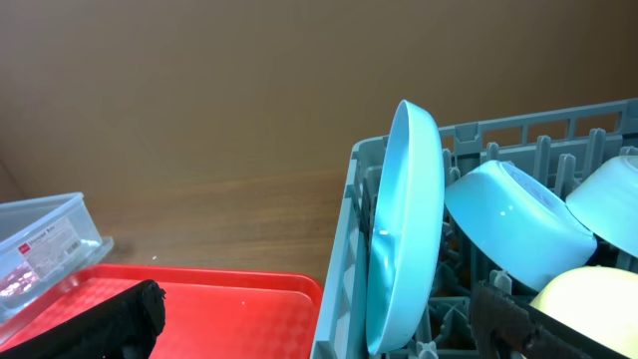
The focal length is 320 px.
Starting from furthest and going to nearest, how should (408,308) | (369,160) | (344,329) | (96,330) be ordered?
(369,160) → (344,329) → (408,308) → (96,330)

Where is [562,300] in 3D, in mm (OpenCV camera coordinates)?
(109, 54, 142)

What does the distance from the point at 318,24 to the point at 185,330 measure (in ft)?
1.585

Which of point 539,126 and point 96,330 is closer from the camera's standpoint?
point 96,330

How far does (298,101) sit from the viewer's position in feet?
1.982

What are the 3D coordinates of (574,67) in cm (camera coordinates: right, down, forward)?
(39.8, -17.1, 49.2)

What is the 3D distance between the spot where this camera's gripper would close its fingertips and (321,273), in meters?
0.299

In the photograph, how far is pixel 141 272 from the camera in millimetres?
445

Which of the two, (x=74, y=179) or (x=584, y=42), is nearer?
(x=584, y=42)

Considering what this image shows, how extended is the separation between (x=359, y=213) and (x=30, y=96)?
82.0 centimetres

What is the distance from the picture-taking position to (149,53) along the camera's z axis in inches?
24.40

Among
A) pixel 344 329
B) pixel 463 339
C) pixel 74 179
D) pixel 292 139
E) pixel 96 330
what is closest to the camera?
pixel 96 330

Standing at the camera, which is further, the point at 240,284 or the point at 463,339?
the point at 240,284

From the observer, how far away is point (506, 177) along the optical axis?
0.246 m

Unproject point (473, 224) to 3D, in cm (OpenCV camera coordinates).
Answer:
(12.0, 3.6, 24.6)

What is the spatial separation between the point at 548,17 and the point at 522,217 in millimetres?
409

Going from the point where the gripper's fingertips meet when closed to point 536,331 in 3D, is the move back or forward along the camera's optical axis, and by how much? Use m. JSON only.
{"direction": "back", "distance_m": 0.027}

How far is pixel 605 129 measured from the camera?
40.4cm

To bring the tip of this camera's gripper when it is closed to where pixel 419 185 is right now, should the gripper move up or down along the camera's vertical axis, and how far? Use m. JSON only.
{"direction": "up", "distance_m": 0.031}

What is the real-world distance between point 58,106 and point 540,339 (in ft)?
3.041

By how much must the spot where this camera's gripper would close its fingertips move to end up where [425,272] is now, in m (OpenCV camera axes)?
(0.055, 0.013, 0.068)

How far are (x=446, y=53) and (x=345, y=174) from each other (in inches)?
10.44

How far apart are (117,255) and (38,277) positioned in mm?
103

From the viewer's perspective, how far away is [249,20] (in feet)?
1.821

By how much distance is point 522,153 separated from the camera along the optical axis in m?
0.409

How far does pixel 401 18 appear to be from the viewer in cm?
50.9

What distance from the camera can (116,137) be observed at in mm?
727
